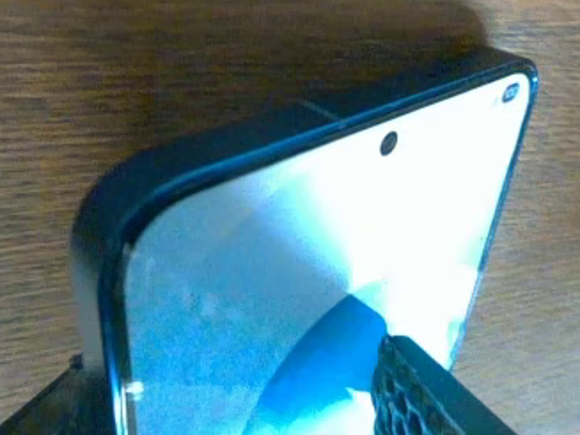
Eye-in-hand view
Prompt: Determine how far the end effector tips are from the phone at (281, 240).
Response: Approximately 0.03 metres

